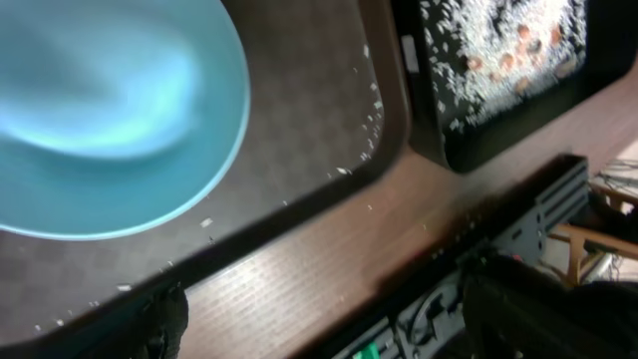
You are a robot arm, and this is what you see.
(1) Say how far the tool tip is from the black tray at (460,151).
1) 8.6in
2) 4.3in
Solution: 1
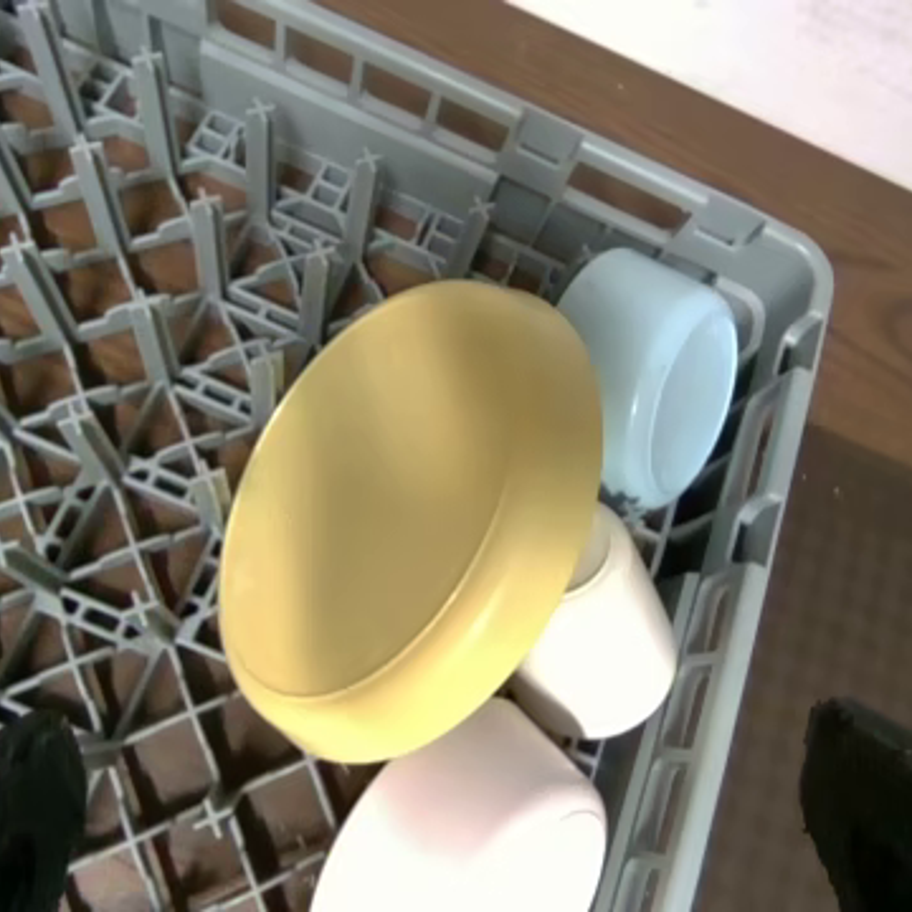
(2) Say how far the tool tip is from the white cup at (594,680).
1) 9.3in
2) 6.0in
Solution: 1
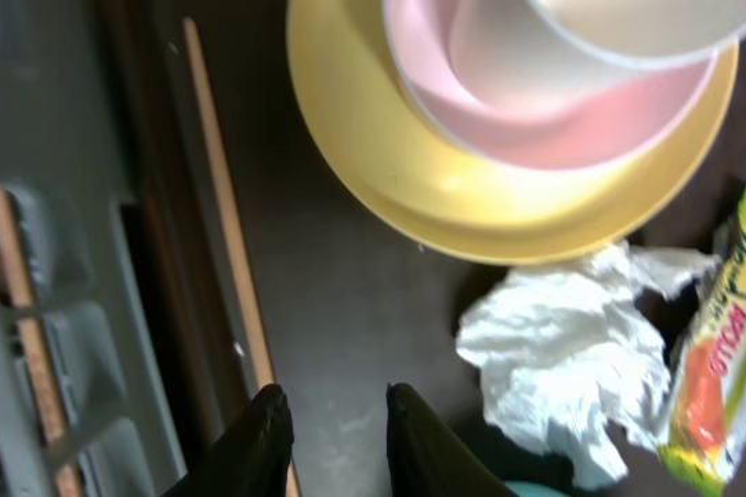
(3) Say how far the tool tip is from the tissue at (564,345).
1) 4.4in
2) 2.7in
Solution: 1
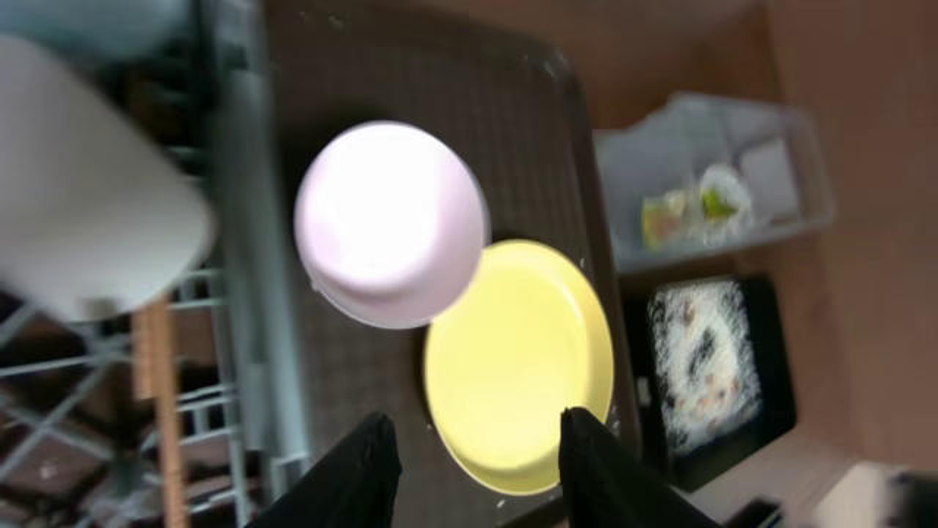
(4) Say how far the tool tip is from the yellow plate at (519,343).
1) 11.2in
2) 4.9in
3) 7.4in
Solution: 1
